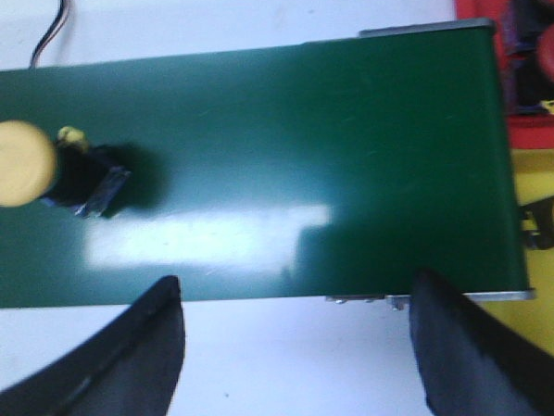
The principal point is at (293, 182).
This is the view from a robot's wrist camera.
**Please state where the yellow button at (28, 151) is relative to the camera as three numbers (x, y, z) in millimetres, using axes x forward, y left, z up.**
(200, 115, 14)

